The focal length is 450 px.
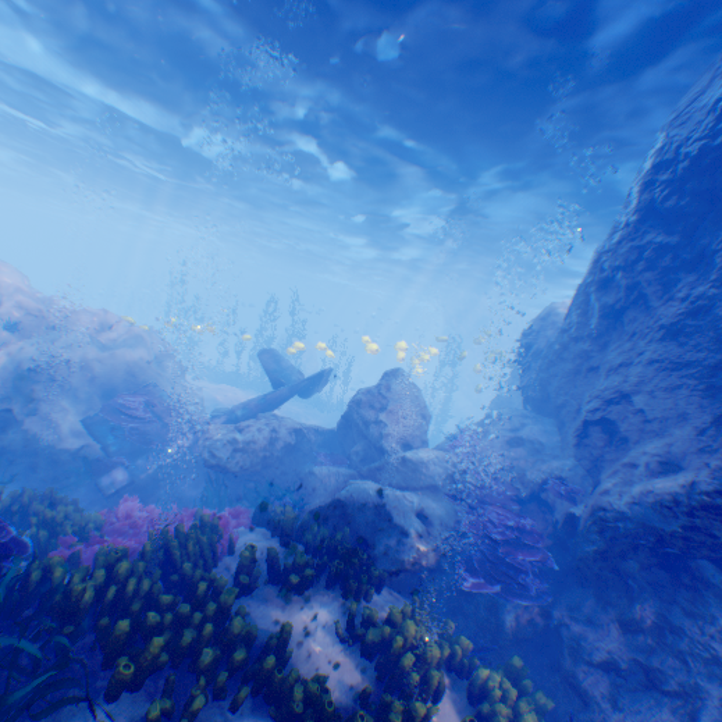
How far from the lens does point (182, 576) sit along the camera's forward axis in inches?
232

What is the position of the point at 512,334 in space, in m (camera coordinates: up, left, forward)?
(2.51, -14.98, 45.91)

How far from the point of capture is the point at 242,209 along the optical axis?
32182mm

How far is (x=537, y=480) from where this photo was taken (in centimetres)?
1059

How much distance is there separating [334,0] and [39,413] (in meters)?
13.2

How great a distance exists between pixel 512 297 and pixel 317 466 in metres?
33.4

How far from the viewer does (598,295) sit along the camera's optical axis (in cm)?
1118

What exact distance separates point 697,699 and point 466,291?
4067cm

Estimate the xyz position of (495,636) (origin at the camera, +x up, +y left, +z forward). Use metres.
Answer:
(-4.79, -2.31, 7.64)

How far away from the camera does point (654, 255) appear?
9.58 meters

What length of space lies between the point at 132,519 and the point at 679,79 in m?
14.8

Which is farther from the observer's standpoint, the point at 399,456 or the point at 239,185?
the point at 239,185

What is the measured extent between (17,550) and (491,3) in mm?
12618

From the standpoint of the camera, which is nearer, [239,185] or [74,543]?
[74,543]

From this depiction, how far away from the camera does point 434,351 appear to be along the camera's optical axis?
2439 centimetres

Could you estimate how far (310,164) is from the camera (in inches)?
798

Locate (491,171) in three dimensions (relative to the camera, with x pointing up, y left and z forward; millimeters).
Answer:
(6783, -4644, 16835)

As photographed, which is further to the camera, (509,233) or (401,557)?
(509,233)

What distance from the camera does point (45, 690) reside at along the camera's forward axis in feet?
12.8

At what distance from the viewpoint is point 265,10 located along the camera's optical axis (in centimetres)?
1090

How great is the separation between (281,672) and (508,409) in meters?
12.0

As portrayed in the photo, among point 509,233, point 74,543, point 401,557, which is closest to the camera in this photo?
point 74,543

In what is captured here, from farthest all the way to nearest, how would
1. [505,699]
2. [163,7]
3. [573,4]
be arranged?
[163,7], [573,4], [505,699]
